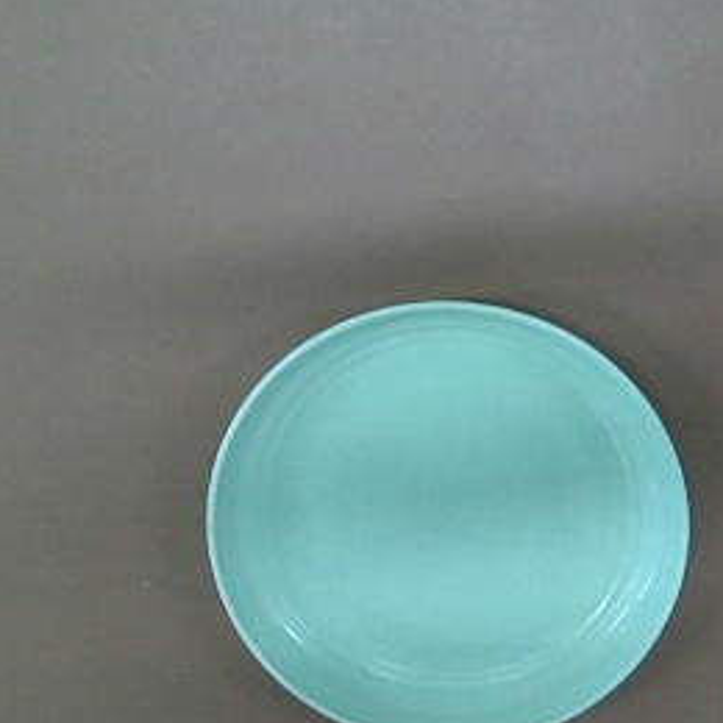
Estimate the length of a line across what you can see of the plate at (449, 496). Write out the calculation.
Actual span ≈ 19.7 cm
Opposite edges: (235, 417), (660, 630)
Span in pixels = √((660 − 235)² + (630 − 417)²) = 475 px
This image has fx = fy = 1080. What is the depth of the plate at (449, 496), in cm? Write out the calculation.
Distance = focal length × actual span / span in pixels = 1080 × 19.7 / 475 = 44.8 cm
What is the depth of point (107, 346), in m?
0.450
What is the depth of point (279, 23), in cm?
41.7
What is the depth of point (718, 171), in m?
0.431
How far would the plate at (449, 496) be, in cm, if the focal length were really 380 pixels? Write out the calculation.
Distance = focal length × actual span / span in pixels = 380 × 19.7 / 475 = 15.8 cm
